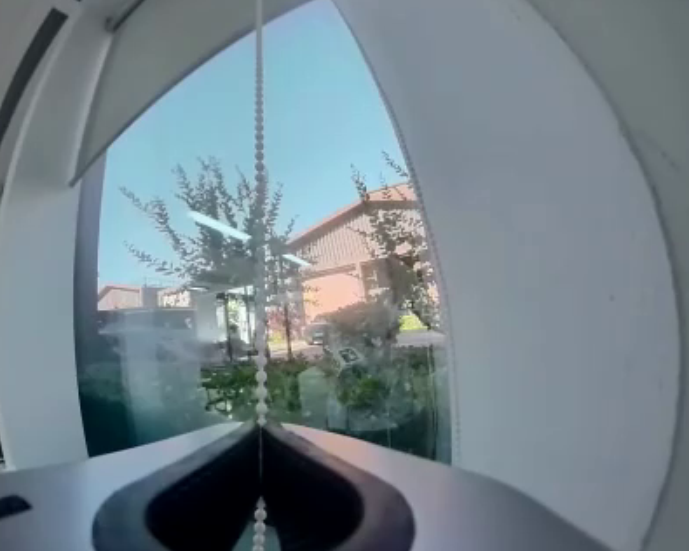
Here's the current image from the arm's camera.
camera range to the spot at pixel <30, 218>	13.2 inches
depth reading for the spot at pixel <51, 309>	14.3 inches
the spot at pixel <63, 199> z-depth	16.8 inches
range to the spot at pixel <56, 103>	15.7 inches
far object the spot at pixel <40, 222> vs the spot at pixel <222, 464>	the spot at pixel <40, 222>
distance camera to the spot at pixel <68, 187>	17.4 inches
